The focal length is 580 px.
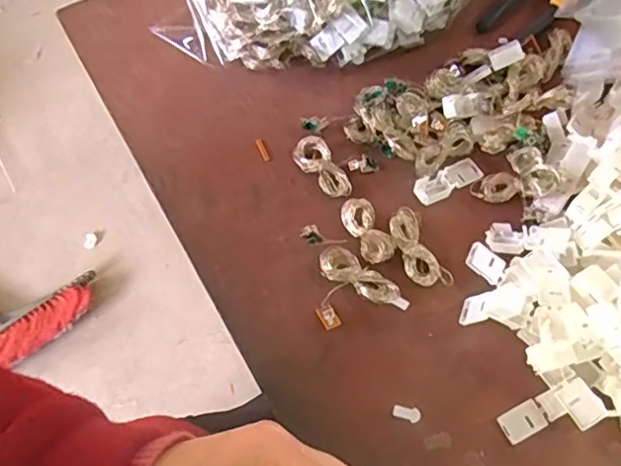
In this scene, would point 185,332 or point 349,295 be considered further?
point 185,332

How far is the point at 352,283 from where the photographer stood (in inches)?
15.85

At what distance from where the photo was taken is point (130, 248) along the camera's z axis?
1255 mm

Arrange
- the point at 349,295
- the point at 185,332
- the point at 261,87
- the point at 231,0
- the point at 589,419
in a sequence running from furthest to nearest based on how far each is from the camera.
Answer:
the point at 185,332
the point at 261,87
the point at 231,0
the point at 349,295
the point at 589,419

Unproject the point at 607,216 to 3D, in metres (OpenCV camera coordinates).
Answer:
(0.201, -0.011, 0.380)

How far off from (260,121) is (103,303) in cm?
86.4

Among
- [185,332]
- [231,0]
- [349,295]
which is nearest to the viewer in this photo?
[349,295]

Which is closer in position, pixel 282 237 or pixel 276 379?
pixel 276 379

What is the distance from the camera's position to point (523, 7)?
1.728ft

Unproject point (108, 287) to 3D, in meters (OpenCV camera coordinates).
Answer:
(-0.424, 0.116, 1.232)

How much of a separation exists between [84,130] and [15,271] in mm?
392

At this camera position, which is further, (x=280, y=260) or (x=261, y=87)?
(x=261, y=87)

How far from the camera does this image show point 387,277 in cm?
41.2

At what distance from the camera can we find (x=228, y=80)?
509 millimetres

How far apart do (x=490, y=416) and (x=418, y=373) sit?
0.053 meters

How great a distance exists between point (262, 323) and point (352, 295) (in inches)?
2.59

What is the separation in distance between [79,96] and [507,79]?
4.106ft

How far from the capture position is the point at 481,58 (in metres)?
0.489

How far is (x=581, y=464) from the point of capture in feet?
1.128

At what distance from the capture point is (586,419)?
0.340 m

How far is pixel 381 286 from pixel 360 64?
20.1cm

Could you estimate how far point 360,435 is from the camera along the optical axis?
0.362 meters

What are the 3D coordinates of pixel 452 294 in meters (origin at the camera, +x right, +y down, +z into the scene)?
(0.101, 0.044, 0.405)
